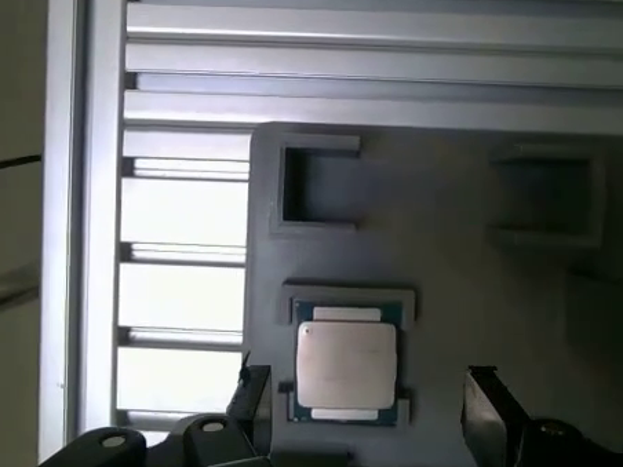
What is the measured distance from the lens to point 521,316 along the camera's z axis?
0.796 ft

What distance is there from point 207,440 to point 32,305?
114.1cm

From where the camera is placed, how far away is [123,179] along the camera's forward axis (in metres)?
0.25

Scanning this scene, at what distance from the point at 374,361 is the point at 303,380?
3.1 cm

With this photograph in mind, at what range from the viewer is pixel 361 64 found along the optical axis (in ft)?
0.80

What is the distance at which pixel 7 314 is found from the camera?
43.71 inches

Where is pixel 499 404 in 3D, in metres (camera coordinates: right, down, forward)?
(0.044, 0.039, 0.125)

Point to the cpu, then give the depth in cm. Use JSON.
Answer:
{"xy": [350, 367], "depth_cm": 23.2}

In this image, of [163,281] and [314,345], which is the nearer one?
[314,345]

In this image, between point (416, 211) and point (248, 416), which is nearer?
point (248, 416)

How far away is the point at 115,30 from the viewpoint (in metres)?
0.25

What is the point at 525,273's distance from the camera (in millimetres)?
241

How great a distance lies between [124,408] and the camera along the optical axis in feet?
0.85

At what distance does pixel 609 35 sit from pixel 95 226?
252 millimetres

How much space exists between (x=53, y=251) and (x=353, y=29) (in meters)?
0.17

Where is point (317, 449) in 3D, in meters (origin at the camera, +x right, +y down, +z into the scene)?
(0.003, 0.098, 0.249)

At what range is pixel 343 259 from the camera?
244 mm

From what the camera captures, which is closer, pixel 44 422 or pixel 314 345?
pixel 314 345
